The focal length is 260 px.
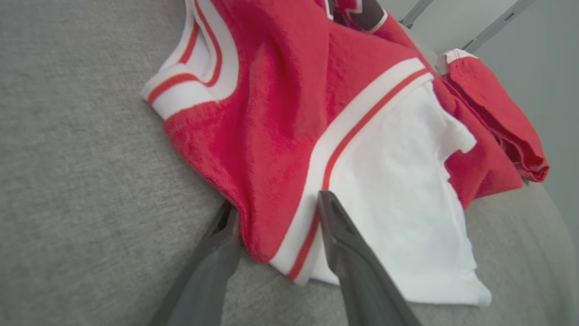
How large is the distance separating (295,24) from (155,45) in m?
0.067

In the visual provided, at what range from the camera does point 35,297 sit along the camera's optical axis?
61 mm

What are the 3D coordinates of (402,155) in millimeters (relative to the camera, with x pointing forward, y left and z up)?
(152, -67, 4)

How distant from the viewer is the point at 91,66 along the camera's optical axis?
103mm

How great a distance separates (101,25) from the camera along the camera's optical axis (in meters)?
0.115

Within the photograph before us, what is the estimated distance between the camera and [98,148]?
8.8 centimetres

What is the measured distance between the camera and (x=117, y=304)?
6.9cm

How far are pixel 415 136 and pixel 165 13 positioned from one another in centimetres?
15.6

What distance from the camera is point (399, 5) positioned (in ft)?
3.173

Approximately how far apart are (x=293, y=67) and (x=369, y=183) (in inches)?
2.87

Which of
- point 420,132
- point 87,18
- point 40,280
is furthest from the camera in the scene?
point 420,132

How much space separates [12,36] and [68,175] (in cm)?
6.3

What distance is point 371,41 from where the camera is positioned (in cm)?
14.9

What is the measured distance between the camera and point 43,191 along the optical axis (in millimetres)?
73

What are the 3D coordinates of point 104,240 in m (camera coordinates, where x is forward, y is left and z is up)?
(0.075, 0.056, -0.024)

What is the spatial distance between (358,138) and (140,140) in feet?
0.340

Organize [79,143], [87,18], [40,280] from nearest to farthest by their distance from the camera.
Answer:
1. [40,280]
2. [79,143]
3. [87,18]

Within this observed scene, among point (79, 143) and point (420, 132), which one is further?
point (420, 132)

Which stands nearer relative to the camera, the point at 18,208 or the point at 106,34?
the point at 18,208

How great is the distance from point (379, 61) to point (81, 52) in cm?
14.4

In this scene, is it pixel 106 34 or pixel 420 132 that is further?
pixel 420 132

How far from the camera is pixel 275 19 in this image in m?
0.110

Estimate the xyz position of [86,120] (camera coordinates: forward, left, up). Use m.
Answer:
(0.091, 0.073, 0.015)
